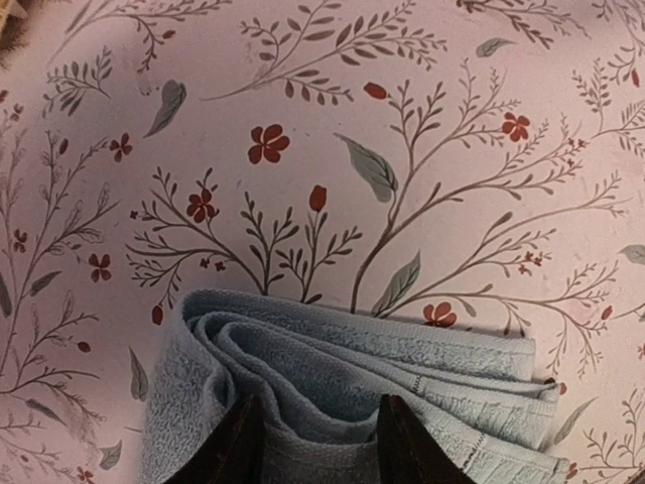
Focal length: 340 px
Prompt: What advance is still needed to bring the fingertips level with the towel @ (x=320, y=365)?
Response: 22 mm.

